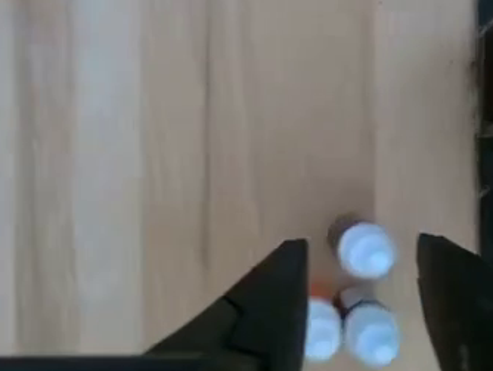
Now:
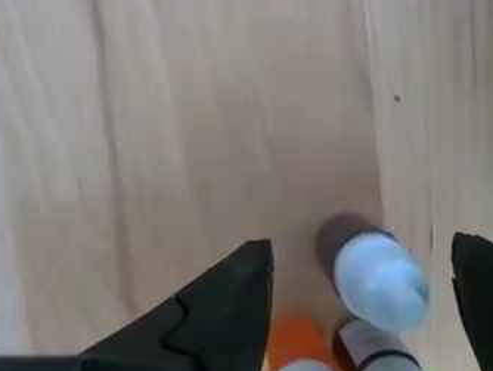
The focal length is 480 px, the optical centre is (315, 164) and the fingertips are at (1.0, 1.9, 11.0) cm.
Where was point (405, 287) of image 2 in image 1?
[382, 259]
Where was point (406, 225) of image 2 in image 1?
[390, 219]
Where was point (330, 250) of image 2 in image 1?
[336, 236]
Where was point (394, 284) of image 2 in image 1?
[376, 258]
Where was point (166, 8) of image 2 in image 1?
[250, 75]
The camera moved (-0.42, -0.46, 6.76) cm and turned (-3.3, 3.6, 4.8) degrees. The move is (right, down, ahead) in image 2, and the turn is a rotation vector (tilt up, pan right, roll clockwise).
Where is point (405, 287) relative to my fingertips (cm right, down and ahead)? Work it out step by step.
In image 1: (382, 259)
Lens distortion: small
With the camera's turn undone = (382, 259) rotated by (3.3, -3.6, -4.8) degrees = (357, 225)
Shift in y = 225 − 287 = -62 px
Pixels from centre = 225 − 164 = 61 px
Depth = (focal length × move down − pixels from centre × move ahead) / shift = (480 × (-0.46) − 61 × 6.76) / (-62) = (-220.8 − 412.36) / (-62) = -633.16 / (-62) = 10.2 cm
Right of the camera = (x − centre x) × depth / focal length = (405 − 315) × 10.2 / 480 = 1.9 cm
Down from the camera = (y − centre y) × depth / focal length = (287 − 164) × 10.2 / 480 = 2.6 cm
From the fingertips = (right, down, depth) − fingertips = (1.9, 2.6, 10.2) − (1.0, 1.9, 11.0) = (0.9, 0.7, -0.8) cm
Would the fingertips close on that exact spot? yes
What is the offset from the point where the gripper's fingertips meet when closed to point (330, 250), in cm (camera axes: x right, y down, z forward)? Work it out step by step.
In image 1: (336, 236)
Lens distortion: small
With the camera's turn undone = (336, 236) rotated by (3.3, -3.6, -4.8) degrees = (311, 207)
Shift in y = 207 − 250 = -43 px
Pixels from centre = 207 − 164 = 43 px
Depth = (focal length × move down − pixels from centre × move ahead) / shift = (480 × (-0.46) − 43 × 6.76) / (-43) = (-220.8 − 290.68) / (-43) = -511.48 / (-43) = 11.9 cm
Right of the camera = (x − centre x) × depth / focal length = (330 − 315) × 11.9 / 480 = 0.4 cm
Down from the camera = (y − centre y) × depth / focal length = (250 − 164) × 11.9 / 480 = 2.1 cm
From the fingertips = (right, down, depth) − fingertips = (0.4, 2.1, 11.9) − (1.0, 1.9, 11.0) = (-0.6, 0.2, 0.9) cm
Would the fingertips close on that exact spot? maybe
